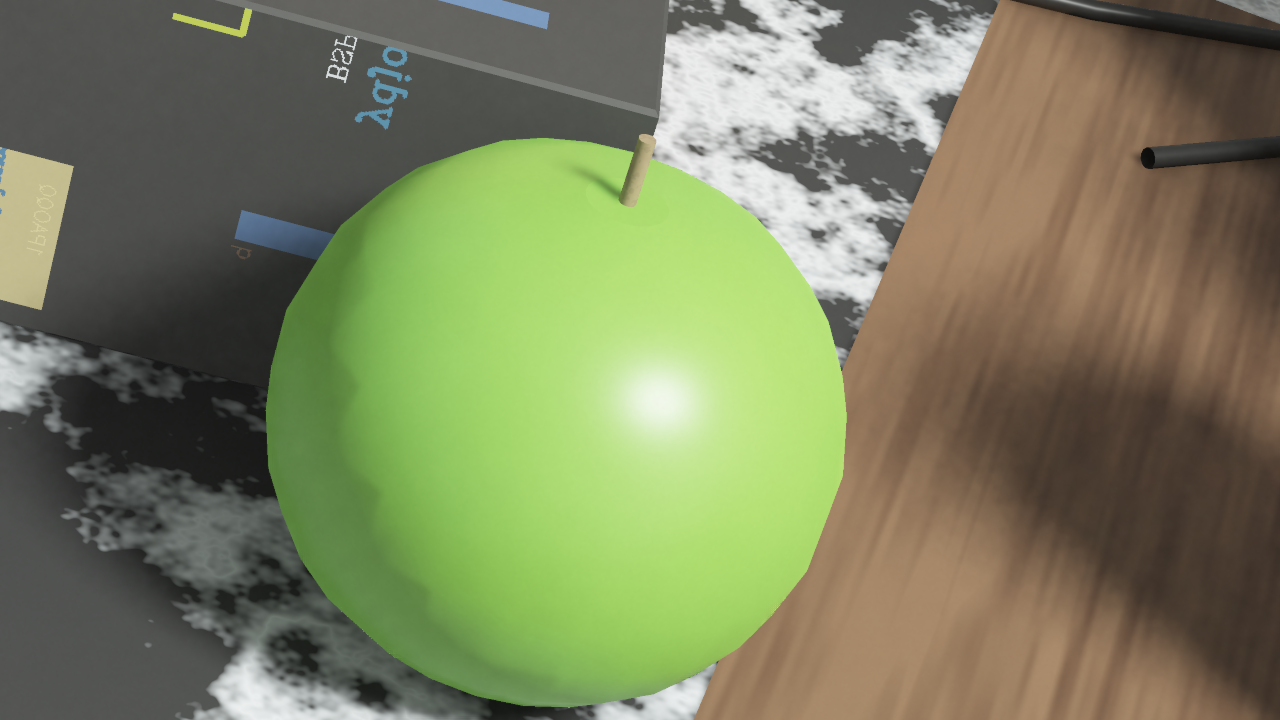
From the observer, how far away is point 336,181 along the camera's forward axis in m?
0.550

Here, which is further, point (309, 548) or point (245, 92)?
point (245, 92)

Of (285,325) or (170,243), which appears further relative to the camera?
(170,243)

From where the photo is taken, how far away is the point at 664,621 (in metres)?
0.491

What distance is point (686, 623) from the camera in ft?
1.620

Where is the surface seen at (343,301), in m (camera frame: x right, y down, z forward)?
(-0.040, -0.008, 0.495)

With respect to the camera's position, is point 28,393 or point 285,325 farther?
point 28,393

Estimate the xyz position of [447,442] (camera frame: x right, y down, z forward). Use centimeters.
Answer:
(-2.5, 1.1, 48.0)

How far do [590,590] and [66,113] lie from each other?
12.0 cm

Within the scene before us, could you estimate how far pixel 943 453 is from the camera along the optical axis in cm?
60.9

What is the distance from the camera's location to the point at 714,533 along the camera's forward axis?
0.487 m

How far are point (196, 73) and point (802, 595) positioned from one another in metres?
0.122

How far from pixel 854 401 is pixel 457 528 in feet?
0.481

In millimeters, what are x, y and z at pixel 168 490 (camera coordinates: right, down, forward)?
(-70, 19, 545)

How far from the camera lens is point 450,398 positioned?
480 millimetres

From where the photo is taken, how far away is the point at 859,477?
597mm

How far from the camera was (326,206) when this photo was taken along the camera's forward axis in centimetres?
55.3

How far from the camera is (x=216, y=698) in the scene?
50.9cm

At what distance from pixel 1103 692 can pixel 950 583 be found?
30mm

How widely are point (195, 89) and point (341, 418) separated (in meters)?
0.076
